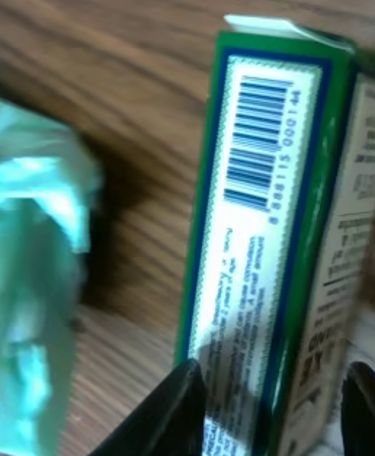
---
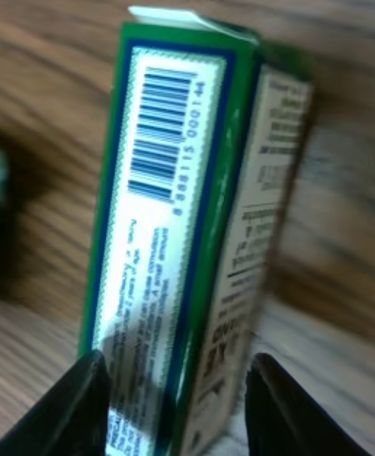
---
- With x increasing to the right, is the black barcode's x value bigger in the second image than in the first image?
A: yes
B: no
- B
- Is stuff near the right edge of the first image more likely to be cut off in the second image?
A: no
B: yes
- A
